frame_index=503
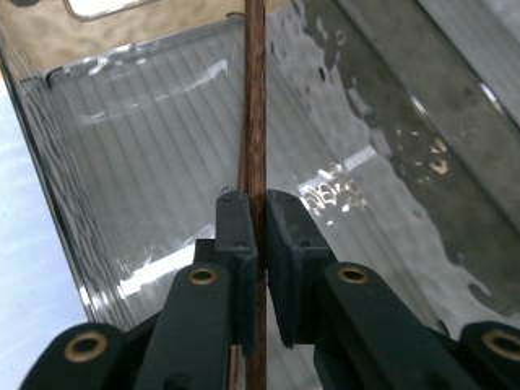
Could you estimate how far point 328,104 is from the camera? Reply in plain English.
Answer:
The estimated depth of point 328,104 from the camera is 22.5 centimetres.
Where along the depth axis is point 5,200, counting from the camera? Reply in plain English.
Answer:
Measured from the camera, point 5,200 is 18.7 centimetres away.
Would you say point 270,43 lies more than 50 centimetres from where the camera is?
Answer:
no
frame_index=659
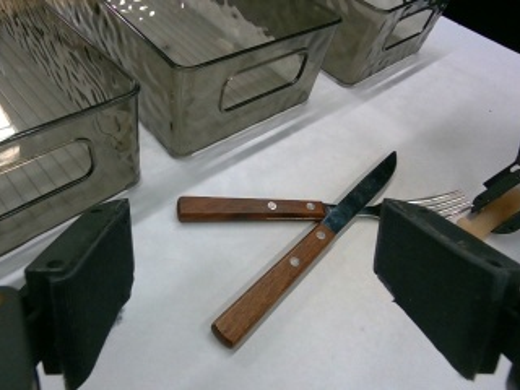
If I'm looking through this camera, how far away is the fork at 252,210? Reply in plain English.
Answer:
The distance between the camera and the fork at 252,210 comes out to 23.0 centimetres.
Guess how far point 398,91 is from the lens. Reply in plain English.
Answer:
The scene depth at point 398,91 is 37.4 centimetres.
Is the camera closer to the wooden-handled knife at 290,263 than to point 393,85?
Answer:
yes
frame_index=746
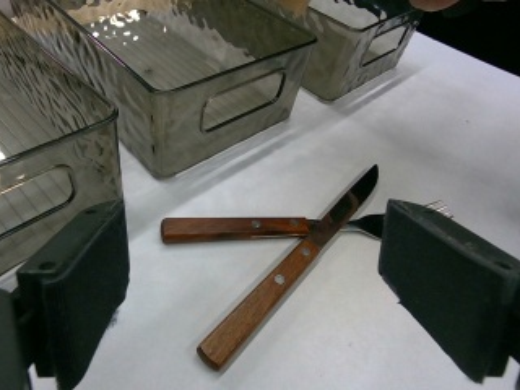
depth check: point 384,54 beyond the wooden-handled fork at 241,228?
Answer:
yes
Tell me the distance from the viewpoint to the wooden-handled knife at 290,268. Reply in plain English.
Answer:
The range from the camera to the wooden-handled knife at 290,268 is 21.8 centimetres.
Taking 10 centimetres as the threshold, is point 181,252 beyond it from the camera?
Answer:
yes
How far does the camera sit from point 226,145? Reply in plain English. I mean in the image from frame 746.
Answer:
The distance between the camera and point 226,145 comes out to 28.4 centimetres.
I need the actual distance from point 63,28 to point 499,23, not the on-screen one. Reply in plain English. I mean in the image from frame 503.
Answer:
Point 63,28 and point 499,23 are 32.3 centimetres apart.
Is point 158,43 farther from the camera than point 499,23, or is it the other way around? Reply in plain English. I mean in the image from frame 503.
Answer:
Of point 158,43 and point 499,23, the one sitting further away is point 499,23.
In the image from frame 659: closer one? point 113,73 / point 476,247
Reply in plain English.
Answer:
Of point 476,247 and point 113,73, the one nearer the lens is point 476,247.
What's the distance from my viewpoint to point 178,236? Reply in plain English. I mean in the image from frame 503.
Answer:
The depth of point 178,236 is 19.4 centimetres.
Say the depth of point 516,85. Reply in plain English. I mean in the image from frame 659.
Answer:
The camera is separated from point 516,85 by 43.1 centimetres.
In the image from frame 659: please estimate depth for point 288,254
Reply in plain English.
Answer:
Measured from the camera, point 288,254 is 21.5 centimetres away.
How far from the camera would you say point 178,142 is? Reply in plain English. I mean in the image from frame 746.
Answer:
The picture puts point 178,142 at a depth of 23.7 centimetres.
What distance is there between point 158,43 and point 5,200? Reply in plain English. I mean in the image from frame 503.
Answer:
The direct distance between point 158,43 and point 5,200 works out to 14.3 centimetres.
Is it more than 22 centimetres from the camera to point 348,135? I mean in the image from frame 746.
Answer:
yes
